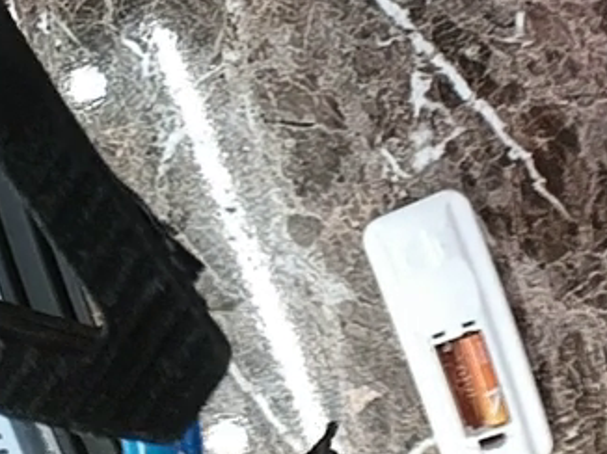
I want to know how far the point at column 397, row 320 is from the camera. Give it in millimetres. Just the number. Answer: 272
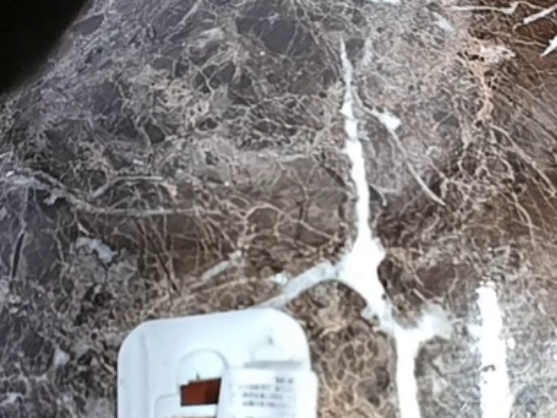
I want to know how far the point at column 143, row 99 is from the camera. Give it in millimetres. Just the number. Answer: 188
